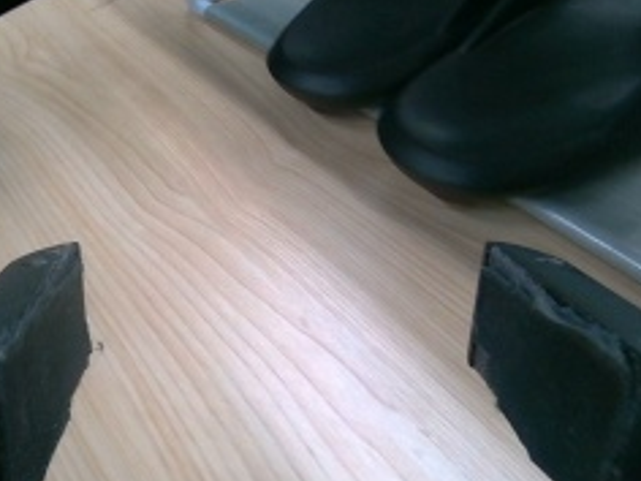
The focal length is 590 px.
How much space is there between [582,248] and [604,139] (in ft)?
0.145

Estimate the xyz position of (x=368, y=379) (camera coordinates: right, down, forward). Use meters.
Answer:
(0.017, 0.054, 0.233)

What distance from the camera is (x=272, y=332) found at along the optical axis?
0.250 m

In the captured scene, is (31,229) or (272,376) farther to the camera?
(31,229)

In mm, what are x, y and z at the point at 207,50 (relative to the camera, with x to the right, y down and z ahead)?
(-77, -129, 394)

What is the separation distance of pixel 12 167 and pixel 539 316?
1.123 ft

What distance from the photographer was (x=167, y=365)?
0.245 m

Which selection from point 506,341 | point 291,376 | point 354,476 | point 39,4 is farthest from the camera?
point 39,4

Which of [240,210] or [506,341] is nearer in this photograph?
[506,341]

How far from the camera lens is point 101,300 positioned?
0.270 metres

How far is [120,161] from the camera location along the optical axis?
13.09 inches

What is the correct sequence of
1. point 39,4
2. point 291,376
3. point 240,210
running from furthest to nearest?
1. point 39,4
2. point 240,210
3. point 291,376

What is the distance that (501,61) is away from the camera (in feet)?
0.942

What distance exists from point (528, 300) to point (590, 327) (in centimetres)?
1.1

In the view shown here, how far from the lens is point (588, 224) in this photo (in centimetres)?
26.0

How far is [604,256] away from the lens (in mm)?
254

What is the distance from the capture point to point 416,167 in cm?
25.5

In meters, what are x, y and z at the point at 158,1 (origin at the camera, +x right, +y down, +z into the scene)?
(-0.126, -0.187, 0.448)

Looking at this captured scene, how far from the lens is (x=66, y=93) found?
0.385m

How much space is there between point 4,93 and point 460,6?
1.009 feet

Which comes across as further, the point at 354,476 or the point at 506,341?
the point at 354,476

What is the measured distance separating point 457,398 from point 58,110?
30.6 centimetres

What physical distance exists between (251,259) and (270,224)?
2.3 cm
